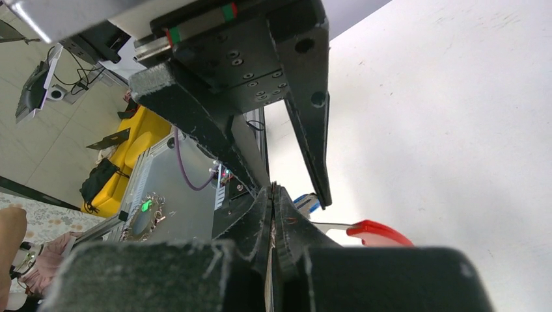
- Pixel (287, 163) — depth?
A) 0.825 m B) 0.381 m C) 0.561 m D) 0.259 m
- C)
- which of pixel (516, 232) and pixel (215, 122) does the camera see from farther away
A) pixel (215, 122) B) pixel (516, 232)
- B)
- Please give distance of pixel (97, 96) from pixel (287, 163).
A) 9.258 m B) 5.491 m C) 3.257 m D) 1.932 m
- C)
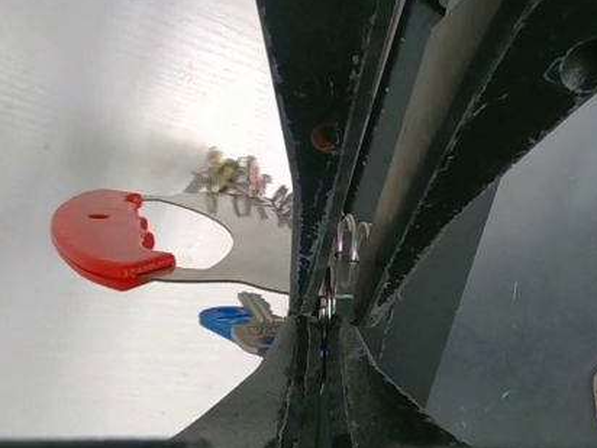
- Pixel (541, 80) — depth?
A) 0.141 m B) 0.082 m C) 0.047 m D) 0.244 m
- B)
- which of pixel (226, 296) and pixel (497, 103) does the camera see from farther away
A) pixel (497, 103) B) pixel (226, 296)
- B)
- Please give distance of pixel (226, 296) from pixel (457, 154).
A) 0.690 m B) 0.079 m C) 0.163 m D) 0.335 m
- D)
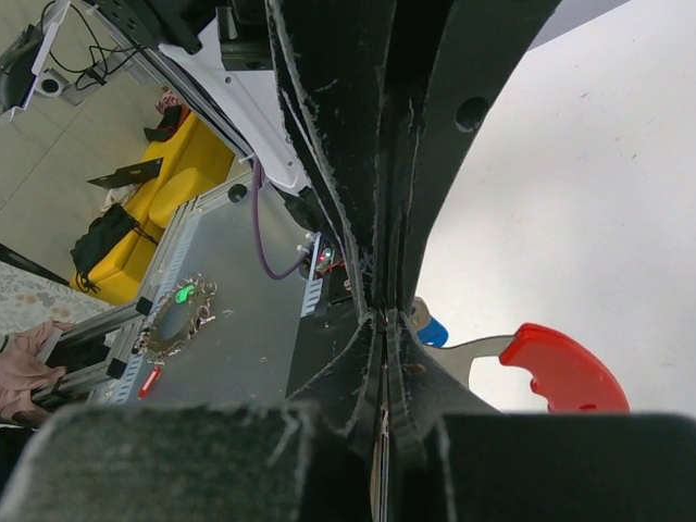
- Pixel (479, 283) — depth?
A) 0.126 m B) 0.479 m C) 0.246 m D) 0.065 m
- B)
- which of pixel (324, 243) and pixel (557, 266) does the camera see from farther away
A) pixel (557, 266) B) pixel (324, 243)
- B)
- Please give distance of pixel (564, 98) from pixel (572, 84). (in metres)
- 0.026 m
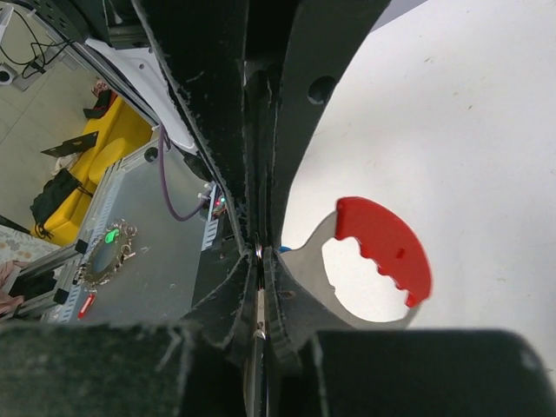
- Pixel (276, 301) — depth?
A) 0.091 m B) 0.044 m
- A)
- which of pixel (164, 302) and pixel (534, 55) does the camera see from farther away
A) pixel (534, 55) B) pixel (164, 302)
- B)
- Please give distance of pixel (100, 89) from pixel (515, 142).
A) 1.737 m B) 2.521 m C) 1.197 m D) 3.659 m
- D)
